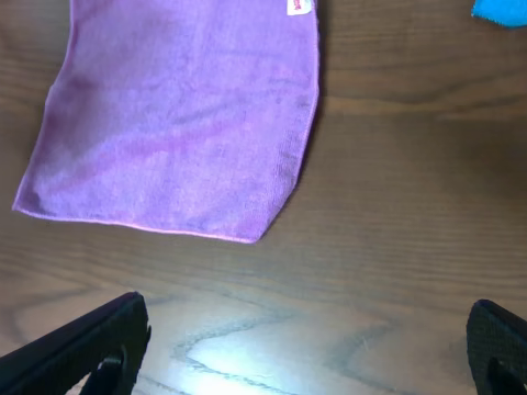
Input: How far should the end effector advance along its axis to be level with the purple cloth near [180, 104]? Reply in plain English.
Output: Ignoring sideways offset, the purple cloth is ahead of the fingertips along the tool axis by 28.9cm.
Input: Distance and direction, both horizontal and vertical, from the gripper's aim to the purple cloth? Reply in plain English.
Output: To aim the arm at the purple cloth, jog it 12.7cm left and 0.6cm up.
